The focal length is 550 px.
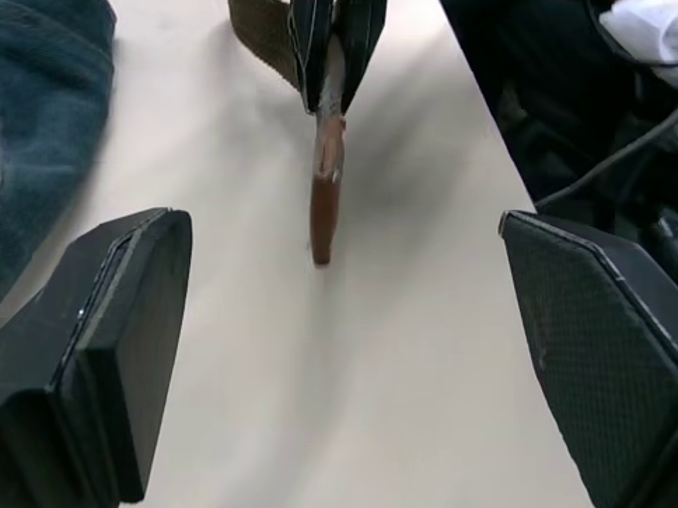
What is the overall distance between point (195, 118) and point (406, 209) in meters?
0.10

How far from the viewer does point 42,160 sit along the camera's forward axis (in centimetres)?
18.8

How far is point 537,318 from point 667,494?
3.0 cm

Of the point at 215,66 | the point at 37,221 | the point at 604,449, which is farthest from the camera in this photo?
the point at 215,66

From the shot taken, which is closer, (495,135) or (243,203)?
(243,203)

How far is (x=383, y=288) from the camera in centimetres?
19.9

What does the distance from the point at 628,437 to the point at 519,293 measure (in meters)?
0.04

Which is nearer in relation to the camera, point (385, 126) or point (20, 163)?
point (20, 163)

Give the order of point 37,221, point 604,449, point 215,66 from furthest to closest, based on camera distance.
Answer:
point 215,66 > point 37,221 > point 604,449

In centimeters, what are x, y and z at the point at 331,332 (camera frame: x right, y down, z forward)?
(-0.3, 2.5, 18.3)

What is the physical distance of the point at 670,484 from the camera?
65mm

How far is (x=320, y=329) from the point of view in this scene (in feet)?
0.60

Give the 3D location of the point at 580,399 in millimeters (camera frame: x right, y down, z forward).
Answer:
(32, 19, 77)

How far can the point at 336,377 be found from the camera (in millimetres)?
173

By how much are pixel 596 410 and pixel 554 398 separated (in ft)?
0.04

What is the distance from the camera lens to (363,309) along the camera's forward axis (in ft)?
0.63

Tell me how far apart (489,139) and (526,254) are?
0.651 feet

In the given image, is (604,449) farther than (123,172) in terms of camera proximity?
No

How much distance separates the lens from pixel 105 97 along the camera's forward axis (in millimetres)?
224

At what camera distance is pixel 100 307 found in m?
0.06

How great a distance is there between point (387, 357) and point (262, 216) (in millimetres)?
69

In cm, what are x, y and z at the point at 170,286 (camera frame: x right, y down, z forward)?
(-2.5, 0.5, 8.0)

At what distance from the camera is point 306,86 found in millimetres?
214
